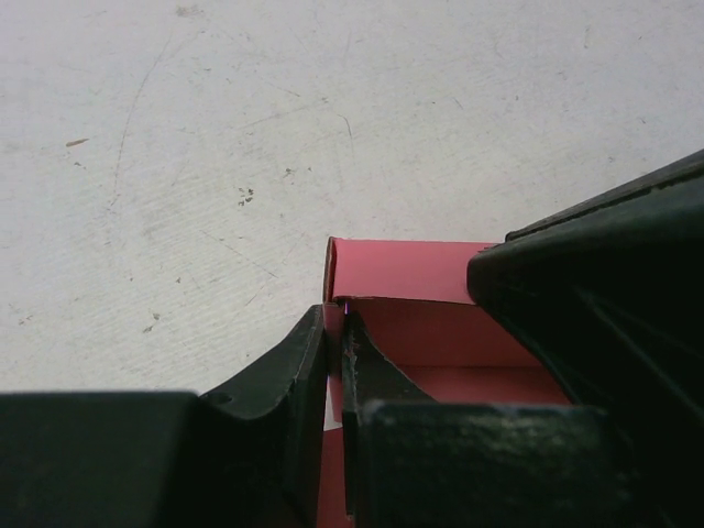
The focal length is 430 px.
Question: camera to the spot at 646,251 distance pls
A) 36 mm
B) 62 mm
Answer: B

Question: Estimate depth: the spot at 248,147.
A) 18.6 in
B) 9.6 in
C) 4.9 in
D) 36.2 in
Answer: B

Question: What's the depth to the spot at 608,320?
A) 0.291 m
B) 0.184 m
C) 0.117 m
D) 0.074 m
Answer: D

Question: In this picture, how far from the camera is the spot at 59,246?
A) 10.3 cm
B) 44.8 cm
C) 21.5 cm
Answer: C

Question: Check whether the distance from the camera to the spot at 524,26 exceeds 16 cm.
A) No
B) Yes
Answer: B

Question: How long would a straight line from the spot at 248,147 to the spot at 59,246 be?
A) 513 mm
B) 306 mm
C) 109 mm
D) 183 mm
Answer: C

